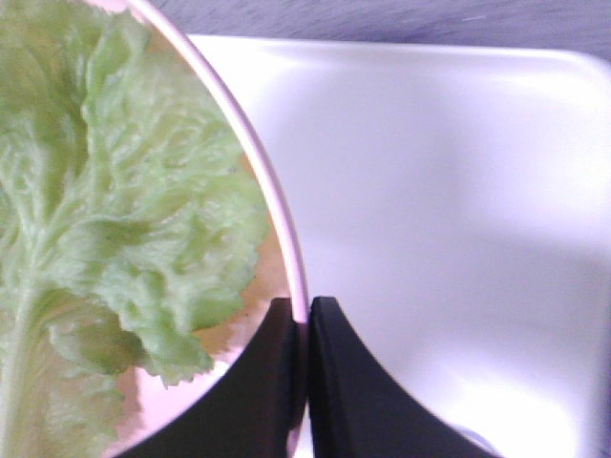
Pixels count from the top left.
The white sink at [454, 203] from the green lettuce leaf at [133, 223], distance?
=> 140 millimetres
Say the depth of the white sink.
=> 212 millimetres
